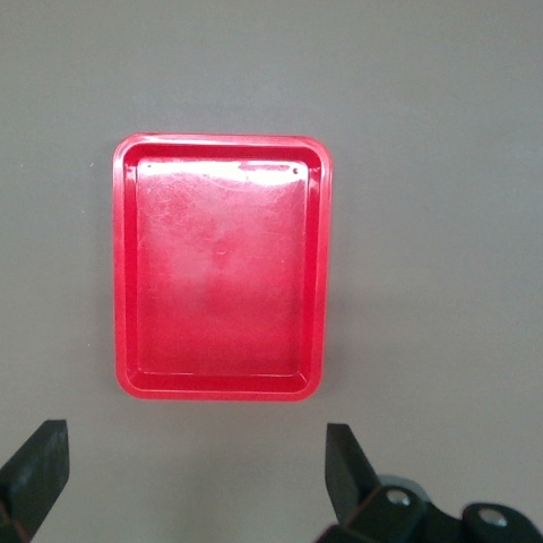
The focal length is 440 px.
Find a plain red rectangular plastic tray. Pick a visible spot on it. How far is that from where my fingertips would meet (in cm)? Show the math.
Where the fingertips would meet: at (201, 432), depth ~ 16.4 cm
Plain red rectangular plastic tray: at (223, 215), depth ~ 56.1 cm
Ahead = object depth - fingertip depth = 56.1 - 16.4 = 39.7 cm
Right of the fingertips ~ 0.2 cm
Down from the fingertips ~ -13.4 cm
Total distance = sqrt(ahead**2 + right**2 + down**2) = sqrt(39.7**2 + 0.2**2 + (-13.4)**2) = 41.9 cm
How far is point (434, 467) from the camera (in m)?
0.606
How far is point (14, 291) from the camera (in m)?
0.574
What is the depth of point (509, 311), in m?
0.578
